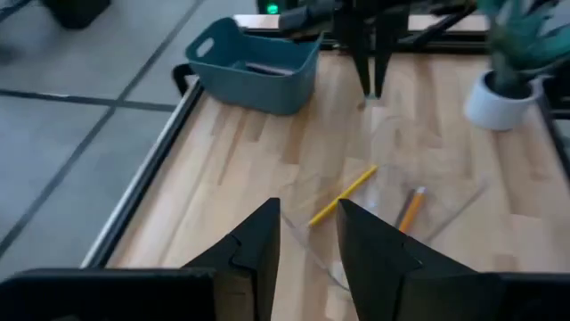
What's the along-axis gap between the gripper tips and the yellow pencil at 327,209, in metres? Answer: approx. 0.34 metres
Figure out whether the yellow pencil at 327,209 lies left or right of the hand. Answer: right
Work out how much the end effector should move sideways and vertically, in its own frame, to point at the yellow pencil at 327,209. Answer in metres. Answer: right by 0.06 metres, down by 0.19 metres
